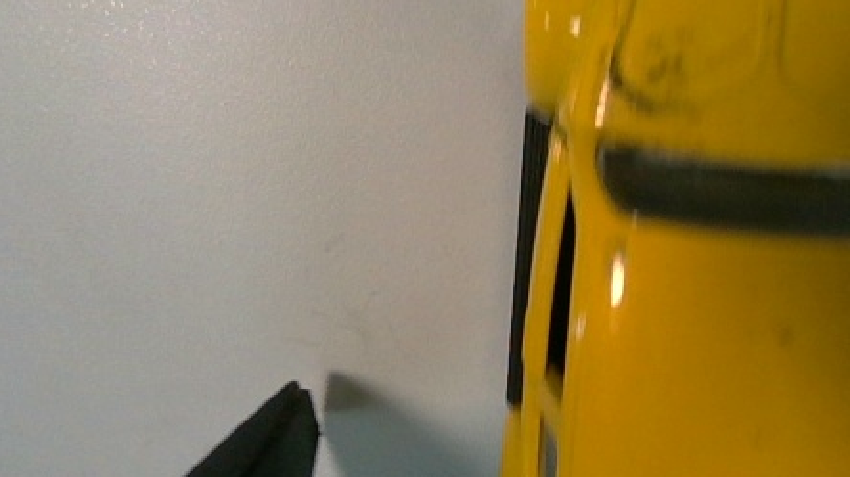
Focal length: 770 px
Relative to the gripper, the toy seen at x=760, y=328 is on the right.
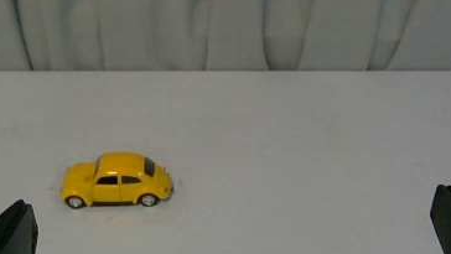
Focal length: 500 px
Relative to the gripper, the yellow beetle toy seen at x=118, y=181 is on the left.
